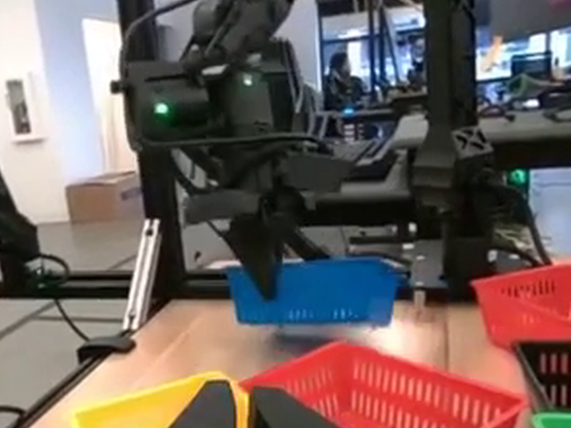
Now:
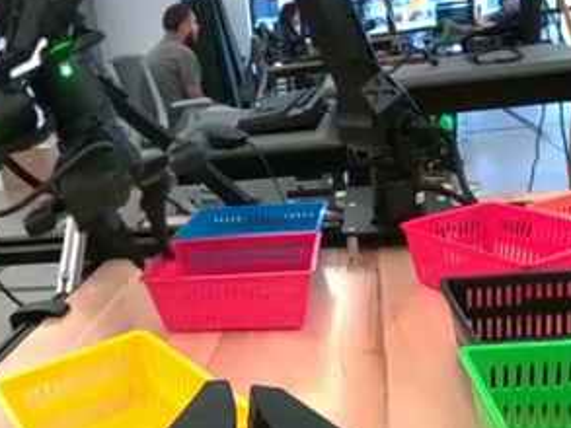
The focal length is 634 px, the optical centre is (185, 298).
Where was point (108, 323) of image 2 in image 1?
[172, 363]
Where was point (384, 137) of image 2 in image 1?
[460, 192]
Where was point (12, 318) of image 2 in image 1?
[79, 351]
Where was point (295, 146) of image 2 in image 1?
[361, 196]
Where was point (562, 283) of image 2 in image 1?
out of view
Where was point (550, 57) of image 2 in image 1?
out of view
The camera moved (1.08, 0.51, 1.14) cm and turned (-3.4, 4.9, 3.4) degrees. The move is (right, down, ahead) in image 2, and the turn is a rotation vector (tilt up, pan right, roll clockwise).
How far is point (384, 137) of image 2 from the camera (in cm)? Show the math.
Same point in image 1: (460, 192)
Lens distortion: small
Corrected for the turn = (460, 192) rotated by (3.4, -4.9, -3.4) degrees = (393, 143)
Shift in x = 393 - 384 = 9 px, too small to triangulate
Estimated depth ≈ 67.1 cm
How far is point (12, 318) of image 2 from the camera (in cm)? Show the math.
Same point in image 1: (79, 351)
Lens distortion: small
Corrected for the turn = (79, 351) rotated by (3.4, -4.9, -3.4) degrees = (25, 322)
Shift in x = 25 - 12 = 13 px
Pixels from centre = 25 - 185 = -160 px
Depth = (focal length × move right - pixels from centre × move ahead) / shift = (634 × 1.08 - (-160) × 1.14) / 13 = (684.72 - (-182.4)) / 13 = 867.12 / 13 = 66.7 cm
